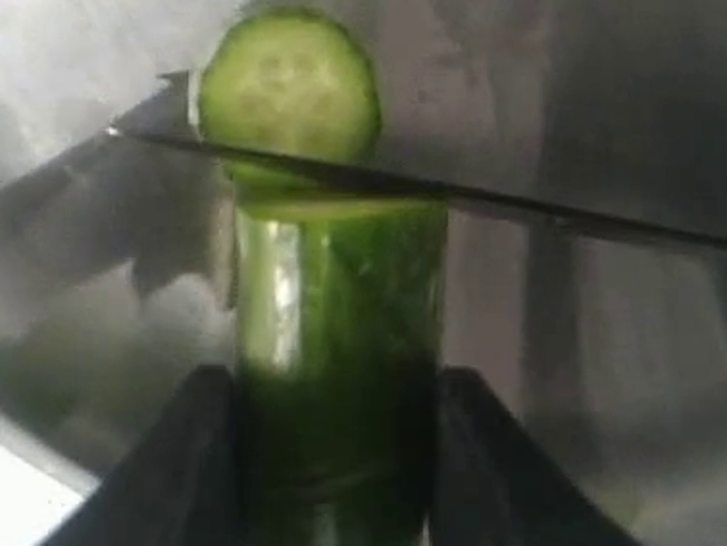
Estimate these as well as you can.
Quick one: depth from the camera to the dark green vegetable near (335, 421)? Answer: Approx. 104 millimeters.
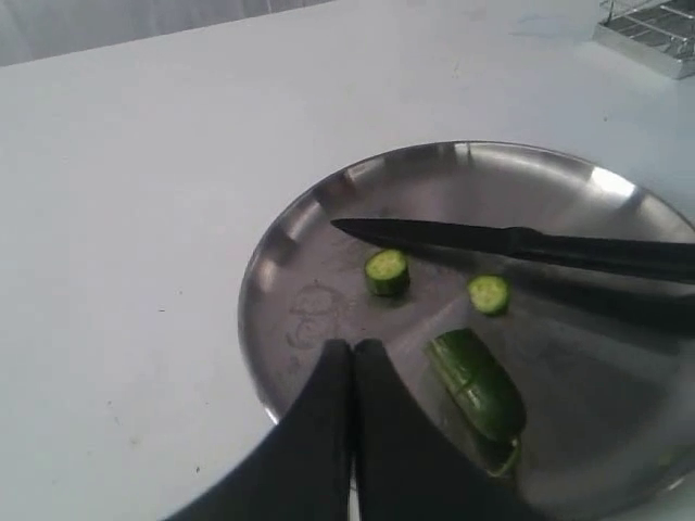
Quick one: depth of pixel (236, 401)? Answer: Approx. 254 millimeters.
